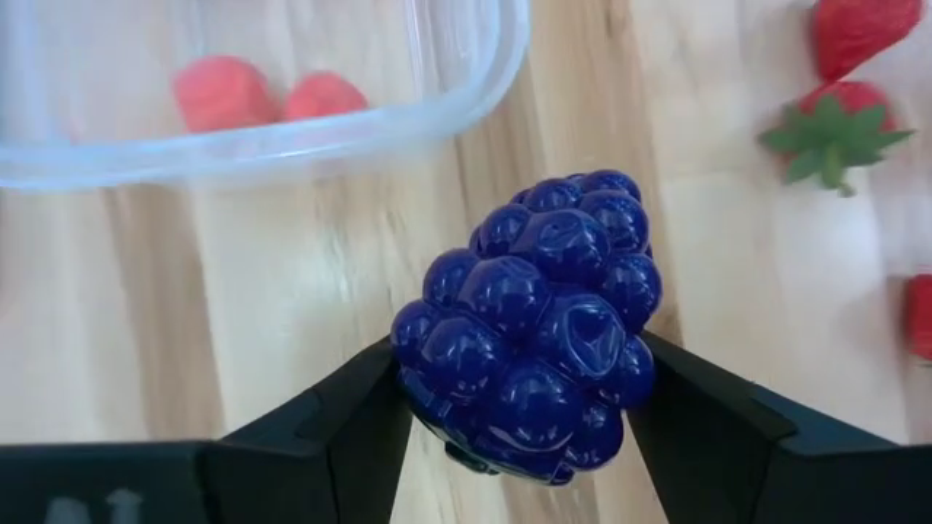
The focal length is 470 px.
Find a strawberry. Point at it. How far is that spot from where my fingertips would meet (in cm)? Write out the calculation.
Where the fingertips would meet: pixel (514, 349), depth: about 11.0 cm
Strawberry: pixel (836, 131), depth: about 16.2 cm
Forward = object depth - fingertip depth = 16.2 - 11.0 = 5.2 cm
Right of the fingertips: about 11.7 cm
Down from the fingertips: about -6.6 cm
Straight-line distance = sqrt(forward^2 + right^2 + down^2) = sqrt(5.2^2 + 11.7^2 + (-6.6)^2) = 14.4 cm
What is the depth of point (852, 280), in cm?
18.9
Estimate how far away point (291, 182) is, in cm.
17.4
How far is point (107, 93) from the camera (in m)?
0.170
